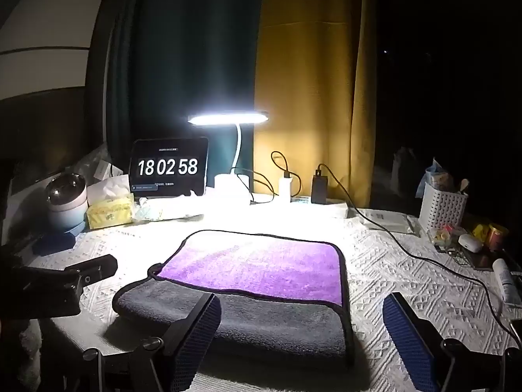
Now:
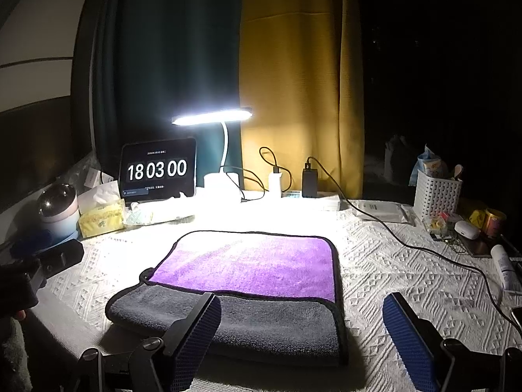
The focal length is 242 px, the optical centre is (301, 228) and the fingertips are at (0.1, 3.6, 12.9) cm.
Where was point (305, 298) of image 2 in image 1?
[313, 301]
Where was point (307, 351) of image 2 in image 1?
[315, 351]
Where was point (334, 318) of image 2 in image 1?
[341, 321]
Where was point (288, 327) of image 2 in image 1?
[296, 328]
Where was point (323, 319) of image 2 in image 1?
[331, 322]
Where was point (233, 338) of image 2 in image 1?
[243, 337]
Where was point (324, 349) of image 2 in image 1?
[332, 350]
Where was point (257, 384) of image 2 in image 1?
[265, 383]
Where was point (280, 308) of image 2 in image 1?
[289, 309]
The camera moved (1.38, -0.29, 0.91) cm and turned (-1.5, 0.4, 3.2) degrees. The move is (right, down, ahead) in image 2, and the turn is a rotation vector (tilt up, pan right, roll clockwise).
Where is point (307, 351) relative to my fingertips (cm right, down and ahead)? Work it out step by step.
In image 1: (315, 351)
Lens distortion: too large to triangulate
Depth by eye ~ 21.7 cm
Right of the camera ~ 0.5 cm
Down from the camera ~ 12.1 cm
Offset = (right, down, depth) - fingertips = (0.5, 12.1, 21.7) - (0.1, 3.6, 12.9) = (0.4, 8.5, 8.8) cm
Between the fingers? no
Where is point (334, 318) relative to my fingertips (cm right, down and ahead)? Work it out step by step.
In image 1: (341, 321)
Lens distortion: too large to triangulate
Depth by eye ~ 26.3 cm
Right of the camera ~ 3.7 cm
Down from the camera ~ 10.4 cm
Offset = (right, down, depth) - fingertips = (3.7, 10.4, 26.3) - (0.1, 3.6, 12.9) = (3.6, 6.8, 13.4) cm
Between the fingers? no
